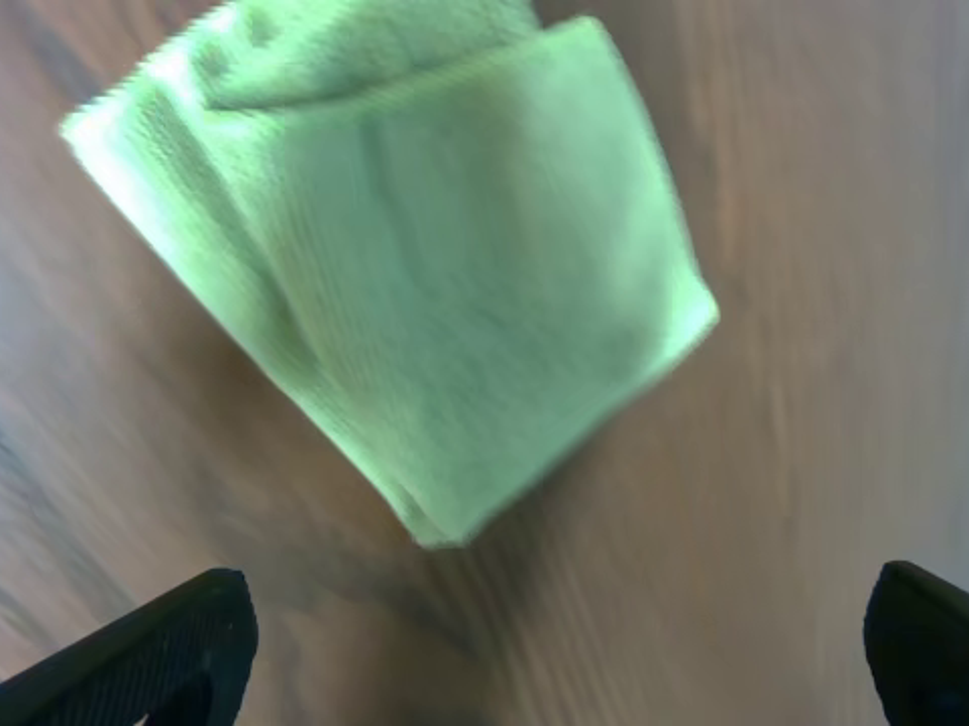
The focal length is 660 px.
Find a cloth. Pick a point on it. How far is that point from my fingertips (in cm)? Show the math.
Where the fingertips would meet: at (542, 596), depth ≈ 9.5 cm
Cloth: at (378, 164), depth ≈ 15.5 cm
Forward = object depth - fingertip depth = 15.5 - 9.5 = 6.0 cm
Right of the fingertips ≈ -3.9 cm
Down from the fingertips ≈ -8.1 cm
Straight-line distance = √(forward² + right² + down²) = √(6.0² + (-3.9)² + (-8.1)²) = 10.8 cm
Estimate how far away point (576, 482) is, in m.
0.267
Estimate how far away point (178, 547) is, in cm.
17.9
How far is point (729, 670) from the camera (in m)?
0.373
